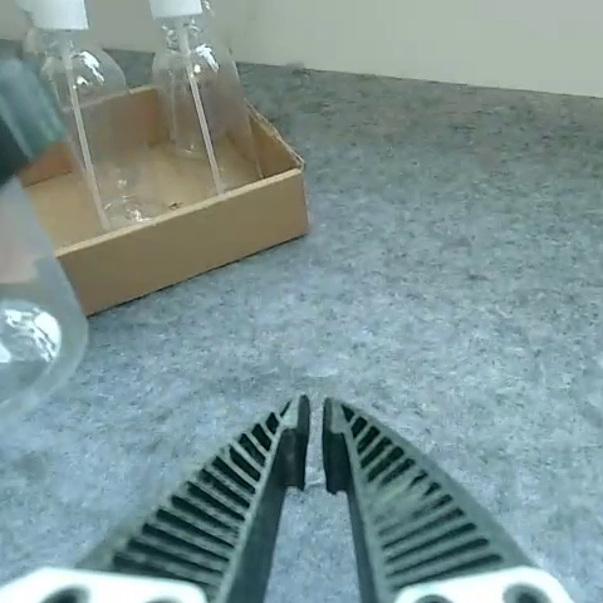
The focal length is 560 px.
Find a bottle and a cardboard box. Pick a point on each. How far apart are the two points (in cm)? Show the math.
Bottle: pixel (195, 76), depth ≈ 27.1 cm
Cardboard box: pixel (117, 266), depth ≈ 26.6 cm
Gap across the image ≈ 9.8 cm
Depth gap = 27.1 - 26.6 = 0.5 cm
Straight-line distance = sqrt(gap across the image^2 + depth gap^2) = sqrt(9.8^2 + 0.5^2) = 9.8 cm
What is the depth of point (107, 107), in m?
0.282
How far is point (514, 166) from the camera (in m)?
0.345
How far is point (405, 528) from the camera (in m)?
0.087
